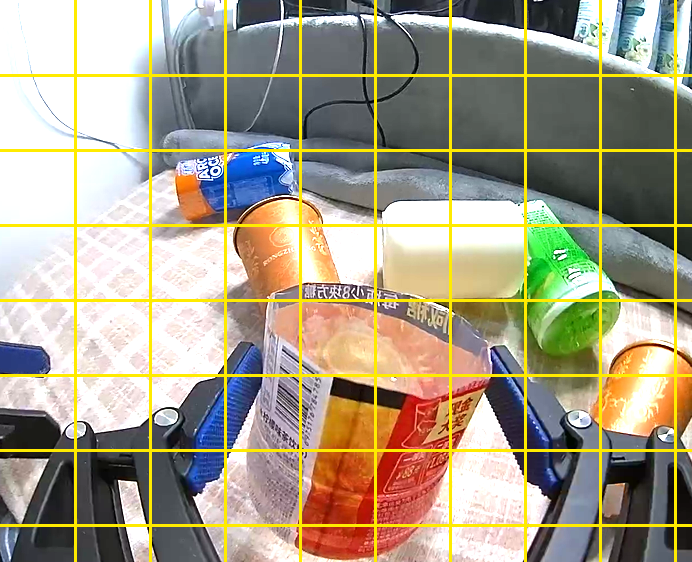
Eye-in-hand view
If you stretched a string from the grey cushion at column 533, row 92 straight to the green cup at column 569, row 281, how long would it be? 17.7cm.
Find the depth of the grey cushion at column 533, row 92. 23.2cm.
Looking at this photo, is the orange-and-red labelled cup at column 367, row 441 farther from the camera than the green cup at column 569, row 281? No.
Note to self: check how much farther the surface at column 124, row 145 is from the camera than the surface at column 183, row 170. 12.4cm.
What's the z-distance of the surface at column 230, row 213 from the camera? 34.7cm.
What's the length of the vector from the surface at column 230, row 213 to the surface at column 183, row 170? 7.1cm.
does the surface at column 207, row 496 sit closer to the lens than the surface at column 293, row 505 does No.
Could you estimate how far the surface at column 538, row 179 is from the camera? 27.9cm.
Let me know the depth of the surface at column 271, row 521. 9.4cm.
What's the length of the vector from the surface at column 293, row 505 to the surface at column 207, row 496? 9.8cm.
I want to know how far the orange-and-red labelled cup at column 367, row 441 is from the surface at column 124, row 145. 55.4cm.
